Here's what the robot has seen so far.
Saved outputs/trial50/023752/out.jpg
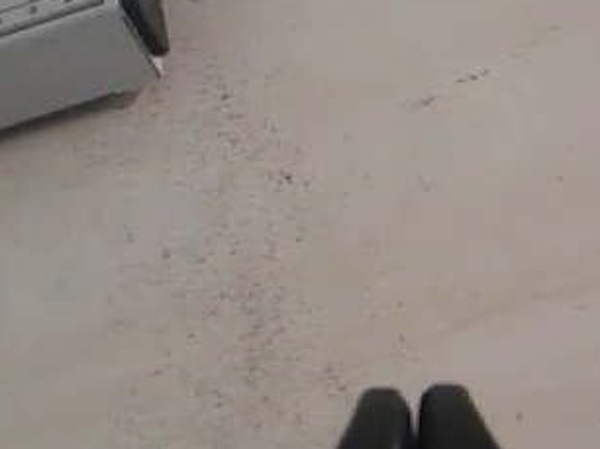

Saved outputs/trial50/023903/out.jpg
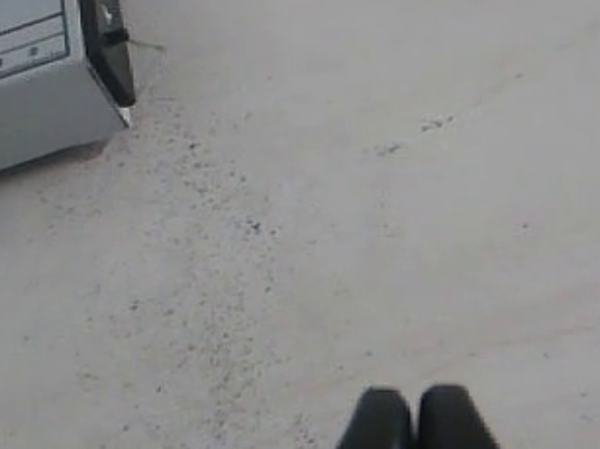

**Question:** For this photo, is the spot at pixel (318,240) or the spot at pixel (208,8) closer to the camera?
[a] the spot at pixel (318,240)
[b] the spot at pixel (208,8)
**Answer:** a

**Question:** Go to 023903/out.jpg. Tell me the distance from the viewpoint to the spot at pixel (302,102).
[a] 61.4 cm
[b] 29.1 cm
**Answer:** b

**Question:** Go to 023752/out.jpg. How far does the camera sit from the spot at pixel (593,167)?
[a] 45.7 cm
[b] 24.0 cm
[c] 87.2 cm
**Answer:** b

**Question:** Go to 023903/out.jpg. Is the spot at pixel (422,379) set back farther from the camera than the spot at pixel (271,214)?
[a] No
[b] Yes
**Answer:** a

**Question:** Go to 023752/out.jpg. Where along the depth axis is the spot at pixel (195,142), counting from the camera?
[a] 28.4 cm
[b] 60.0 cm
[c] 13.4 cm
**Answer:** a

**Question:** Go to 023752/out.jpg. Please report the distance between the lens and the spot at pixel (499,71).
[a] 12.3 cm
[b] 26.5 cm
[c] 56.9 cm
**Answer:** b

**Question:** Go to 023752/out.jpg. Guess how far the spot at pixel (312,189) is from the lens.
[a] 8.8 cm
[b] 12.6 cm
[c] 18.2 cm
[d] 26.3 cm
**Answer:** d

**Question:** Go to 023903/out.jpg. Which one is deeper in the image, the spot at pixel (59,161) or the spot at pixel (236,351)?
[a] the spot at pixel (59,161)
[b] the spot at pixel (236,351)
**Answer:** a

